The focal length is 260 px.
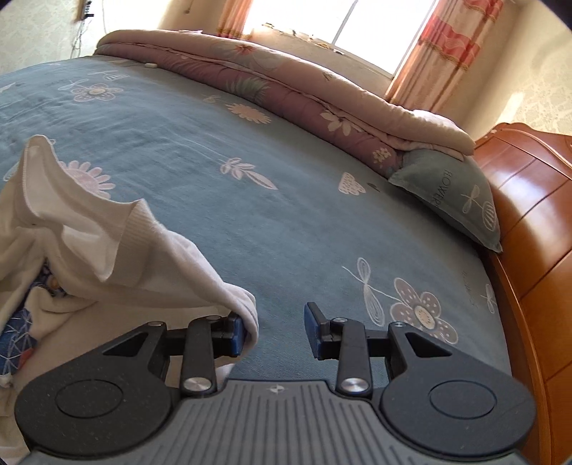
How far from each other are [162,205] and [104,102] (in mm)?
453

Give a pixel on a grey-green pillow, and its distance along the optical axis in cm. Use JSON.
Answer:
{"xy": [450, 193], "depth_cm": 65.9}

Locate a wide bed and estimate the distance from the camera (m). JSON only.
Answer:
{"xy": [250, 214], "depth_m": 0.400}

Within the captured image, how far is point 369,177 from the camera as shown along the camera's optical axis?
2.443 feet

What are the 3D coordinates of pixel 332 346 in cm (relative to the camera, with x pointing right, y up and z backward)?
(2.1, -3.8, -9.2)

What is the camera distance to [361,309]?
1.132 feet

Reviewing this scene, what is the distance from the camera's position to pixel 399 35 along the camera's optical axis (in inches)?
66.26

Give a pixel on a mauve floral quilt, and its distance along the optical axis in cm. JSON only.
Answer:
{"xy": [286, 89], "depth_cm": 83.0}

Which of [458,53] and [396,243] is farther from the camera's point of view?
[458,53]

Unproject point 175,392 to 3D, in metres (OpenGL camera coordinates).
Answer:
(-0.025, -0.036, -0.054)

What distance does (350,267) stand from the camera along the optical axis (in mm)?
402

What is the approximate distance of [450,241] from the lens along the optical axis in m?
0.67

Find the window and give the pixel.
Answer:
[321,21]

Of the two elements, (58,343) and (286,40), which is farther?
(286,40)

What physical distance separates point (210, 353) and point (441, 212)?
82.1 centimetres

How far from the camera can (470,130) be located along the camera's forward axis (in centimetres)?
162.5

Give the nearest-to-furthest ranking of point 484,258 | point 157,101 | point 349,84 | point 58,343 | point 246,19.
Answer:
1. point 58,343
2. point 157,101
3. point 484,258
4. point 349,84
5. point 246,19

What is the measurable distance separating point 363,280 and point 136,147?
0.46 m

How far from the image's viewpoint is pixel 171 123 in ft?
1.72

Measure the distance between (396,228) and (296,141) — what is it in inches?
14.75

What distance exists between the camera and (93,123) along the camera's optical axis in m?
0.42

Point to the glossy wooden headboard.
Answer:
(528,222)
